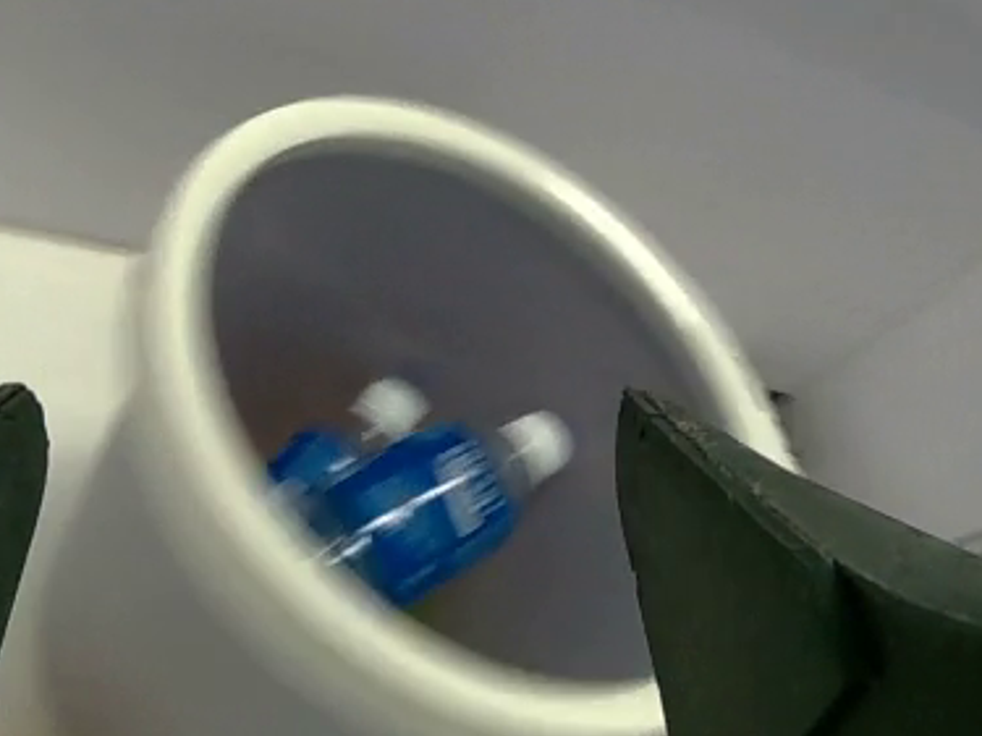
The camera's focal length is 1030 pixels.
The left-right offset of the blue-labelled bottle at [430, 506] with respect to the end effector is 3.3 centimetres right.
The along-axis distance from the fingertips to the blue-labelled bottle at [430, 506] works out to 12.0 centimetres.
